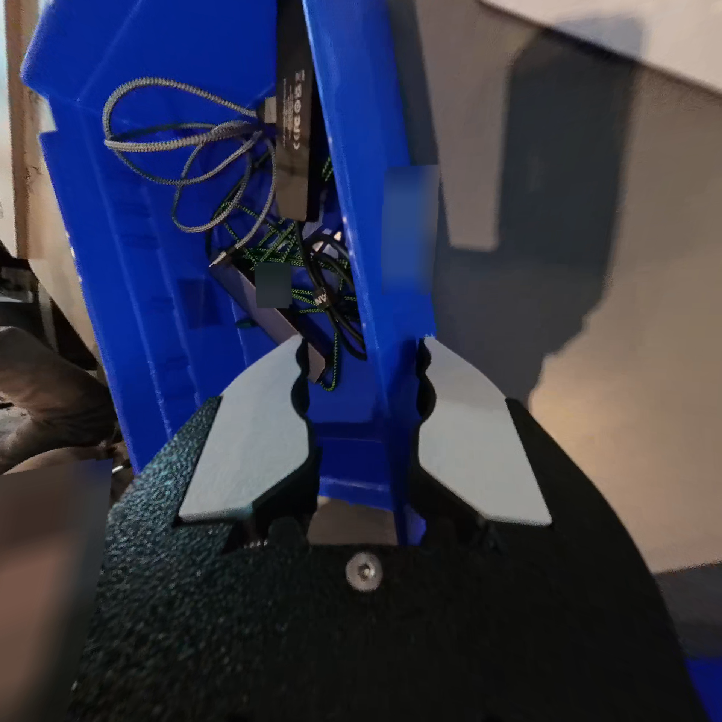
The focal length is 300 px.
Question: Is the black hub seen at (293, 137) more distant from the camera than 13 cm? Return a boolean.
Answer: True

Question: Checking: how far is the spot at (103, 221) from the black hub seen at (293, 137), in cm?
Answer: 14.1

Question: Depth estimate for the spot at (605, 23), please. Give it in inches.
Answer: 4.9

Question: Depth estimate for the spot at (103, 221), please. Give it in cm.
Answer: 20.1

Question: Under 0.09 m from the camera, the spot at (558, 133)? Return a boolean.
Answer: False

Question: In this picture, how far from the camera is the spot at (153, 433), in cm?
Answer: 21.0

